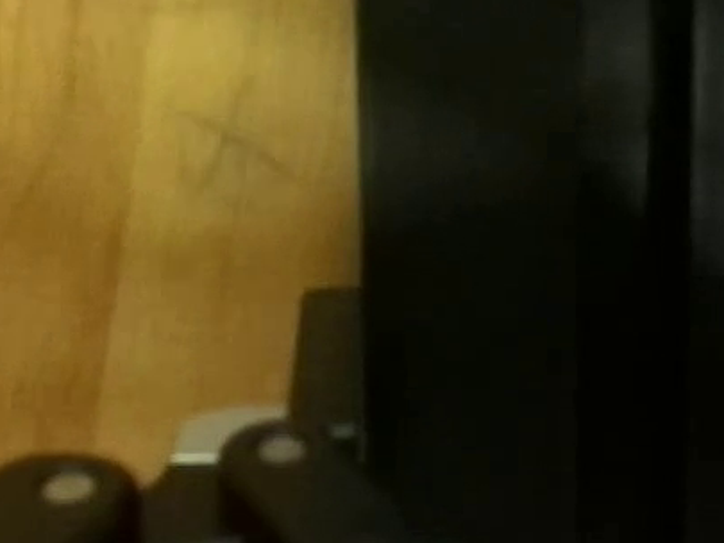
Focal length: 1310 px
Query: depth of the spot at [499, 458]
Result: 0.148 metres or so.
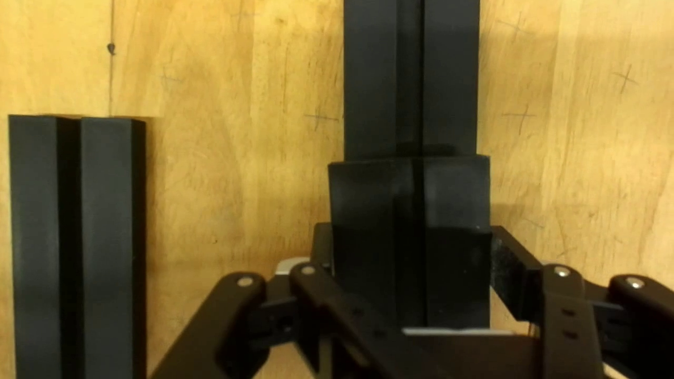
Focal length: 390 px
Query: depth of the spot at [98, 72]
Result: 0.206 metres or so.
